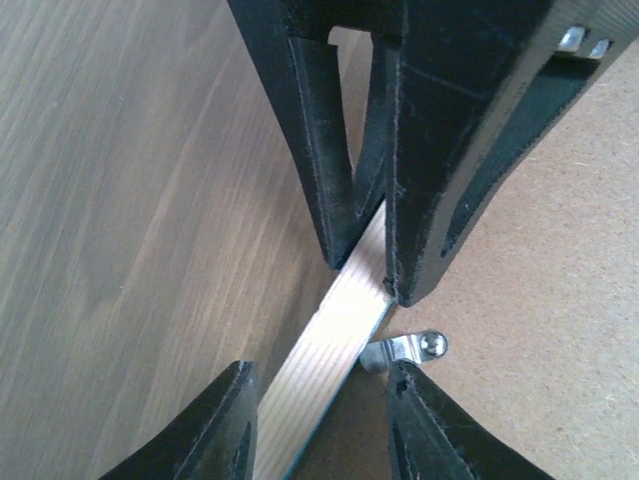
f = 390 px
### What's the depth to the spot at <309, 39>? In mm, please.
Close to 73 millimetres.

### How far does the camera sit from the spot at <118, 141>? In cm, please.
It's 15.1 centimetres away.

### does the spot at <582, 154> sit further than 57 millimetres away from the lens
yes

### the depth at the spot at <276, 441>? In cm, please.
I'd estimate 9.3 centimetres.

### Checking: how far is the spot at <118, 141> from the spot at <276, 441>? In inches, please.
Roughly 4.9 inches in a straight line.

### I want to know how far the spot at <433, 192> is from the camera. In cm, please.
Roughly 6.7 centimetres from the viewpoint.

